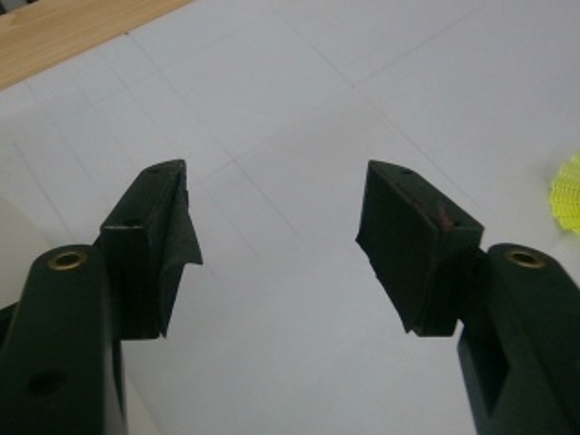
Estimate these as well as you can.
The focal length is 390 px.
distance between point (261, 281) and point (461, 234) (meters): 0.183
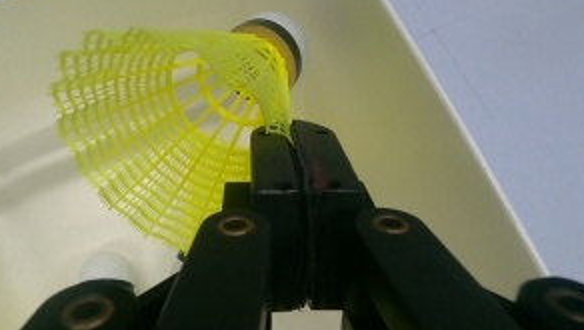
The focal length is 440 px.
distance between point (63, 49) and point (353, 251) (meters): 0.188
